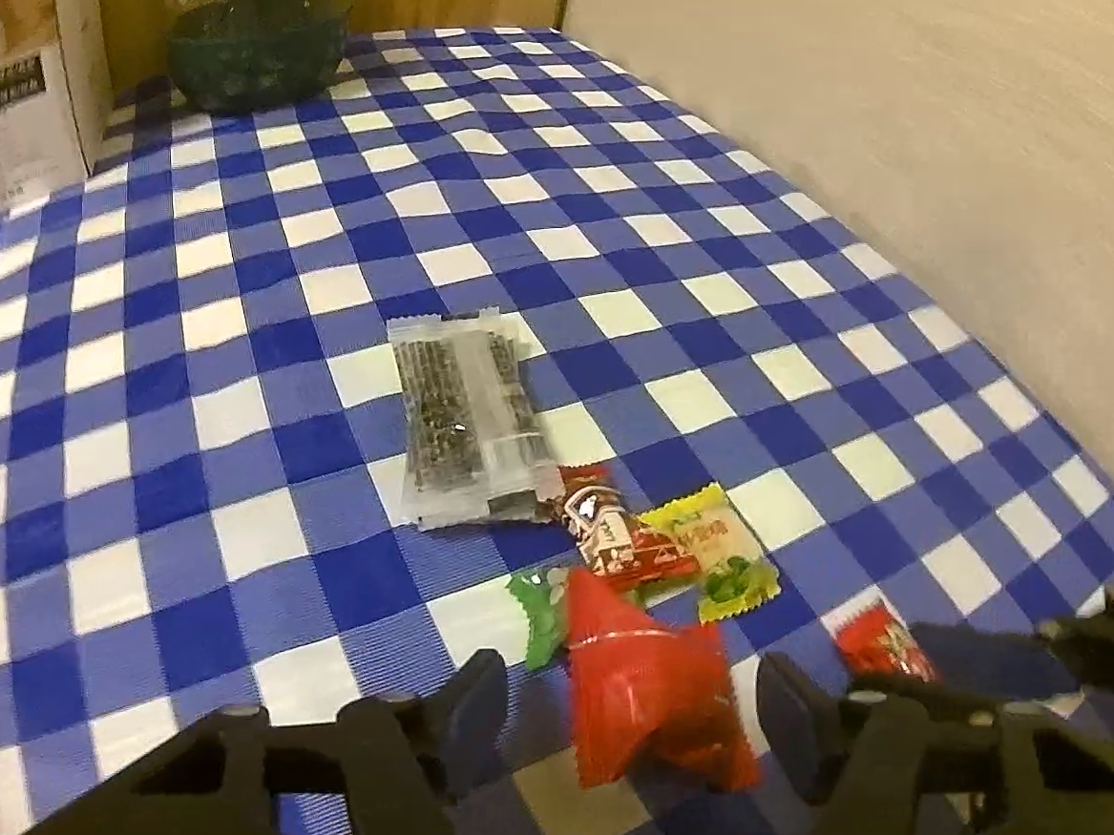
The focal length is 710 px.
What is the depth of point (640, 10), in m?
0.480
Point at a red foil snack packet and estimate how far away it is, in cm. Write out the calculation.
Pixel: (630, 553)
Endpoints: (564, 484), (659, 581)
Size in pixels = sqrt((659 - 564)^2 + (581 - 484)^2) = 136 px
Actual size ≈ 4.1 cm
Distance from the camera = focal length * actual size / size in pixels = 710 * 4.1 / 136 = 21.4 cm
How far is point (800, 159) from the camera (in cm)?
41.3
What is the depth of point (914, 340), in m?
0.337
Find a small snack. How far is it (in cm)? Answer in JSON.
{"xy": [704, 522], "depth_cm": 23.4}
